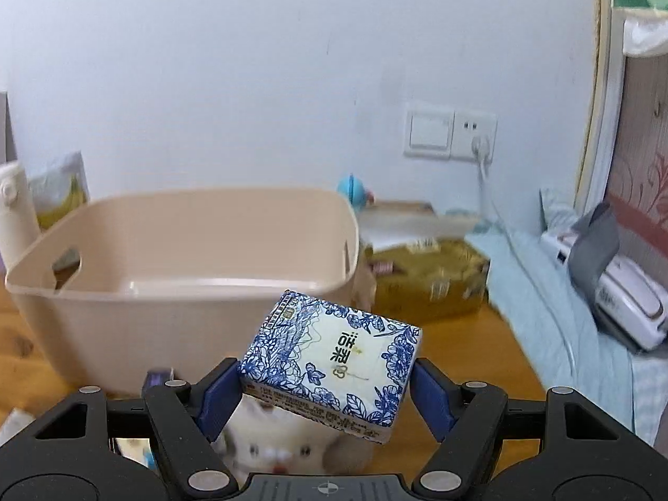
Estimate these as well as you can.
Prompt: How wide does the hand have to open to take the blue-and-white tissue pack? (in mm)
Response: Around 56 millimeters

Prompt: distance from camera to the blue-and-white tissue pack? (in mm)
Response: Around 131 millimeters

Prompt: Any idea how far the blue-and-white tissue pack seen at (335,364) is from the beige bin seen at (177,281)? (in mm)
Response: Around 363 millimeters

